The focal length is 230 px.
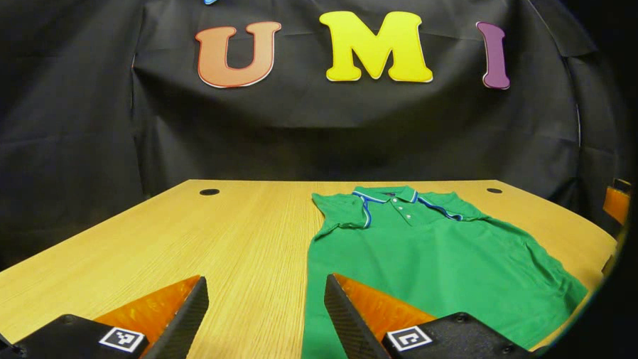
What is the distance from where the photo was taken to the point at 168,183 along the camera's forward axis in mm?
705

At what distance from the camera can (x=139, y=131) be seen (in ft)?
2.036

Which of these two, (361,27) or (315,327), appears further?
(361,27)

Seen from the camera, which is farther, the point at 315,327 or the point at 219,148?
the point at 219,148

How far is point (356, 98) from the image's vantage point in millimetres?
659

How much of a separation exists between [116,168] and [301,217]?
68.9 cm

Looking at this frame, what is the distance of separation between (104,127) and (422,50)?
1.117 m

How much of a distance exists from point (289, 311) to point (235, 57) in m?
0.789

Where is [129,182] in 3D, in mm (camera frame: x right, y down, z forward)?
(-680, 16, 619)

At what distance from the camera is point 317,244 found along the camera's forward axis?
33.1 centimetres

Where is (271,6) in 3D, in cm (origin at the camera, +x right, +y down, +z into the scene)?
(-12.8, -71.7, 59.3)

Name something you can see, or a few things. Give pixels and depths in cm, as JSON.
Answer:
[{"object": "green polo shirt", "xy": [428, 264], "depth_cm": 26.3}, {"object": "wooden table", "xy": [214, 234], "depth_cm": 34.8}]

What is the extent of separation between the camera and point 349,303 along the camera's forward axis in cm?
10.5

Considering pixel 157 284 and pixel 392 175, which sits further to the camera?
pixel 392 175

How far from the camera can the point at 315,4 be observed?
0.575m

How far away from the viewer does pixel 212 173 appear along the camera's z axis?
0.729 meters

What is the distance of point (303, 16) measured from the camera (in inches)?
23.54

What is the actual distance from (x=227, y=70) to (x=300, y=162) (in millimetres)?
430
